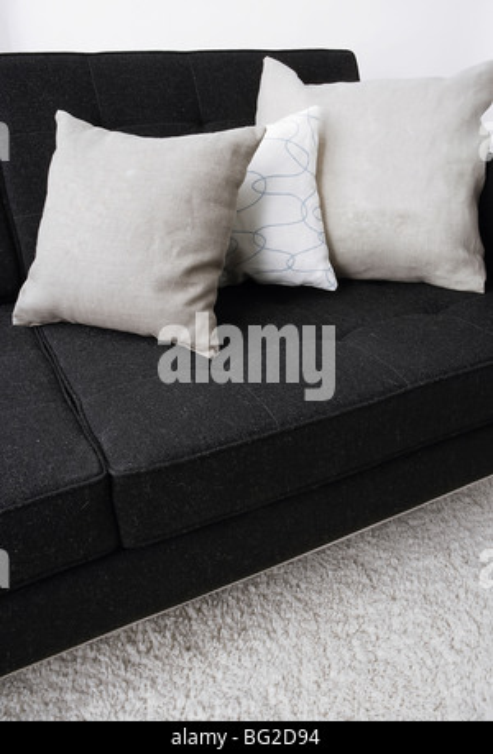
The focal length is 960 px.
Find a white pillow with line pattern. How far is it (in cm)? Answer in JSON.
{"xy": [281, 211], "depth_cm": 211.7}
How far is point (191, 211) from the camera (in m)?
1.925
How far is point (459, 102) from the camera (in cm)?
216.1
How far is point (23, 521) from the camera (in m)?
1.589
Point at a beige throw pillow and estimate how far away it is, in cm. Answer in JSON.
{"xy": [135, 230], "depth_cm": 189.4}
